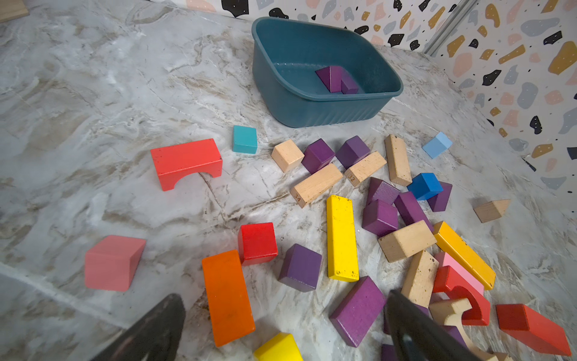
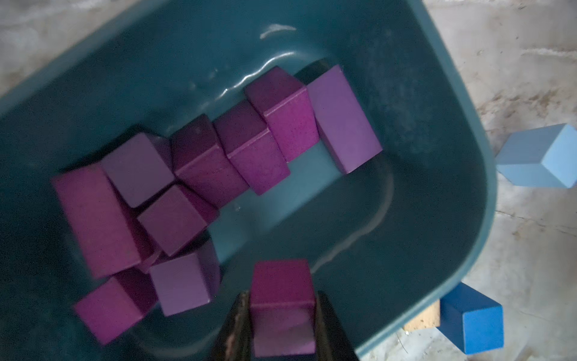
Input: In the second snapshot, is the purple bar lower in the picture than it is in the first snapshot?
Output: No.
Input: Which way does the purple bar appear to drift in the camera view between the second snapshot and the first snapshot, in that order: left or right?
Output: Right.
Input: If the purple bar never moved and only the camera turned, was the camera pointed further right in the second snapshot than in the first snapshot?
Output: Yes.
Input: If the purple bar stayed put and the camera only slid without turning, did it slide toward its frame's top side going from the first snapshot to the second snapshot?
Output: No.
